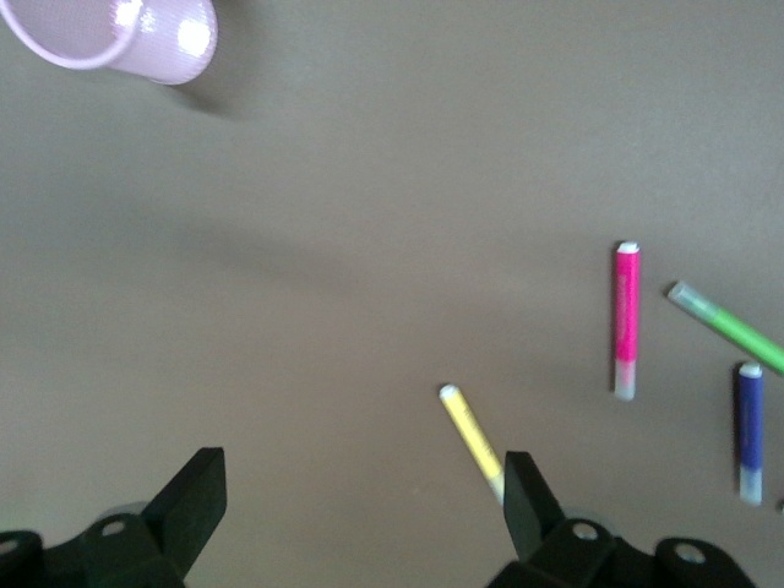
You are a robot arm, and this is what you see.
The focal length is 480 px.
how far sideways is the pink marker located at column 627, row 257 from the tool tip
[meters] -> right: 0.187
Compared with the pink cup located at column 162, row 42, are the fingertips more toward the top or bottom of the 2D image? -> bottom
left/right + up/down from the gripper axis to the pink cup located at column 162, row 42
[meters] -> left: 0.134, up: 0.209
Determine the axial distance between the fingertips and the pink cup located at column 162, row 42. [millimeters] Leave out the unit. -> 145
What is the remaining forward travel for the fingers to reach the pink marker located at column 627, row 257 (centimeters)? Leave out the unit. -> 20.4
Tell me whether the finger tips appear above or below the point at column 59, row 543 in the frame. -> above
